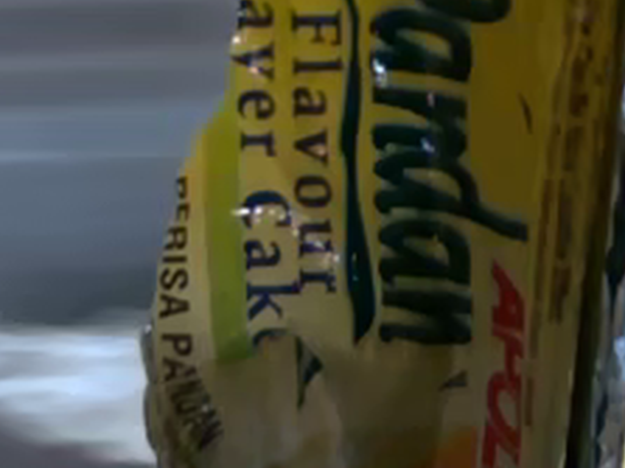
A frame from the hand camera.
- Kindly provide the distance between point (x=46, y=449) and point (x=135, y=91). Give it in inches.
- 4.5 in
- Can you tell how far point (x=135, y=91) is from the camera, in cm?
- 31.2 cm
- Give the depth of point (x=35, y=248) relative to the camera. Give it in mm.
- 311 mm
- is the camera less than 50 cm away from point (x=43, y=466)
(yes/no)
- Yes
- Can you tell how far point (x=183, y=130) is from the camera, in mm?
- 307 mm
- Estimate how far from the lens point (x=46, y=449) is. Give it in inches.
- 11.7 in
